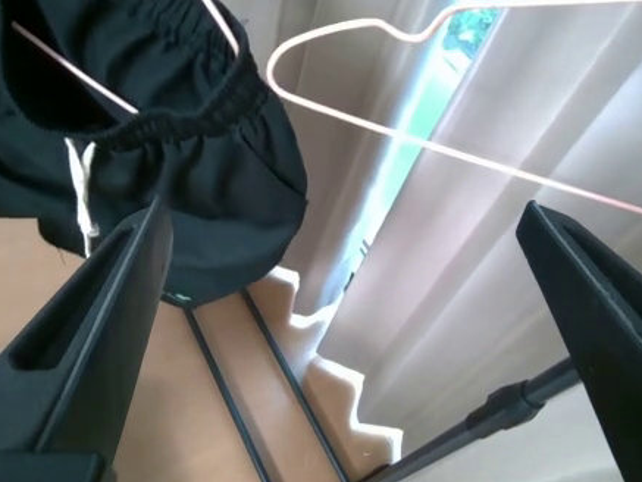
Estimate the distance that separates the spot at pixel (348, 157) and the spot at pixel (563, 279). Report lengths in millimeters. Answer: 817 millimeters
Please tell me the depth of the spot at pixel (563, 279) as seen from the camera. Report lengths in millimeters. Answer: 129 millimeters
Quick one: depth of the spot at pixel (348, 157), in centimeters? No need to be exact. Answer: 93 centimeters
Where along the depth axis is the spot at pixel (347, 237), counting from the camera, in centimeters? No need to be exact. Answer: 102 centimeters
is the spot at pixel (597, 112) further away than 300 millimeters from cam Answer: Yes
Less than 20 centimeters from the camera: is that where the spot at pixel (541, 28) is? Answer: No
